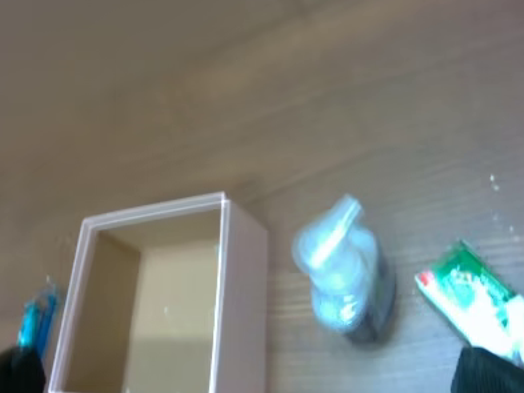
> If someone wants to set a spoon beside the green soap packet at x=502, y=323 on the side opposite the gripper, which side, right or left, in the camera's view should they use?
[A] right
[B] left
[A] right
> Hand placement for shoving the green soap packet at x=502, y=323 toward the gripper: left or right side of it, from the camera's view?
[A] left
[B] right
[B] right
